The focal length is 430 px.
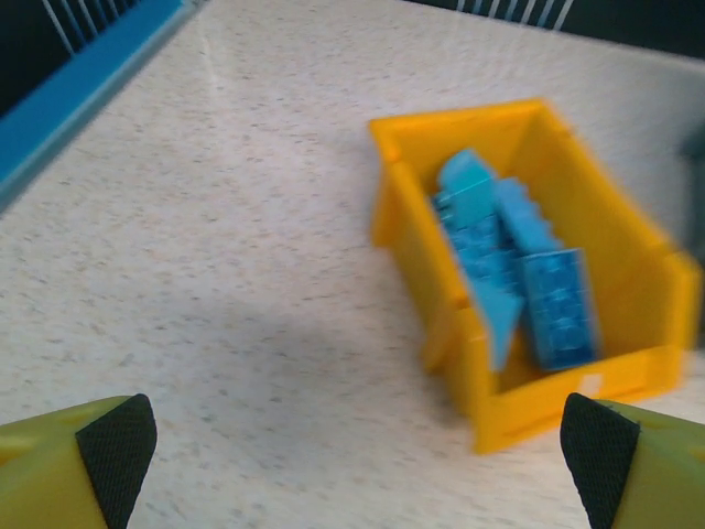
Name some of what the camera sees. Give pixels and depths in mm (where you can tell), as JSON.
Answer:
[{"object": "blue legos", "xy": [518, 276], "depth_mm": 255}, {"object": "yellow bin", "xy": [410, 226]}]

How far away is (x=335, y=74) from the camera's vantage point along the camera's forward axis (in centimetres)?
40.1

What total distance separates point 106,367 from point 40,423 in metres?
0.180

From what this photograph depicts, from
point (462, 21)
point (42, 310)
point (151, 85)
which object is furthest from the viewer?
point (462, 21)

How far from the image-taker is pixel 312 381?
0.238 meters

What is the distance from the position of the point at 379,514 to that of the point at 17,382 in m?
0.201

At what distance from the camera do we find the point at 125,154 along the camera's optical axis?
1.064 ft

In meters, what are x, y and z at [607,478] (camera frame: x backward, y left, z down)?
(-0.078, -0.047, 0.040)

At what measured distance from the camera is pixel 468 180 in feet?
0.832

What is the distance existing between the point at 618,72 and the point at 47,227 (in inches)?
21.07

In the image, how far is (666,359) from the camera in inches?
8.39

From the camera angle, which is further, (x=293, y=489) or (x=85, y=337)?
(x=85, y=337)

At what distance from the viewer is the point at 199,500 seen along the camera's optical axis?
0.662 ft

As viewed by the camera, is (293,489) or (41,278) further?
(41,278)

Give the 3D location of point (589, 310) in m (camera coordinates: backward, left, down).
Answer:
(-0.234, -0.131, 0.025)

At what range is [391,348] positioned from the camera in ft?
0.828

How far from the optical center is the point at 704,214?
12.72 inches

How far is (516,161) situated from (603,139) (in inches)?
5.70
